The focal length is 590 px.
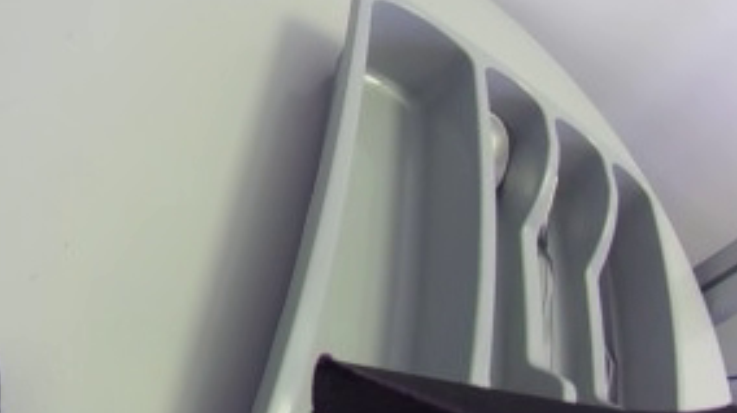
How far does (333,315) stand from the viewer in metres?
0.267

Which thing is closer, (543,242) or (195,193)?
(195,193)

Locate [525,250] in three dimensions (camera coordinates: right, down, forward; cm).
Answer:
(9.6, 2.5, 34.6)

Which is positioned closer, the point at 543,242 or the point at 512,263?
the point at 512,263

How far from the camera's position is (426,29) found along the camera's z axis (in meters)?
0.360

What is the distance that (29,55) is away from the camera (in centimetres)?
24.8

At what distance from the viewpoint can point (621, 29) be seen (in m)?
0.653

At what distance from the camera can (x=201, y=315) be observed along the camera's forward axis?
0.755 feet

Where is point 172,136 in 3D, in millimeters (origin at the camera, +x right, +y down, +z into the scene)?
(-93, -34, 271)

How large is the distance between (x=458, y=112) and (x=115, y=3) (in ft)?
0.687

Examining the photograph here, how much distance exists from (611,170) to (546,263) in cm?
8.9

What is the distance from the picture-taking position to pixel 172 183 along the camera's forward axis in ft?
0.840

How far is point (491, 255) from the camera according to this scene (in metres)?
0.274

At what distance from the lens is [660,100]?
2.321ft

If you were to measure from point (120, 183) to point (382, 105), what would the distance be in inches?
7.43

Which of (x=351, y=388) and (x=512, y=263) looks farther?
(x=512, y=263)

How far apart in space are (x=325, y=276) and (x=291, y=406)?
0.050 metres
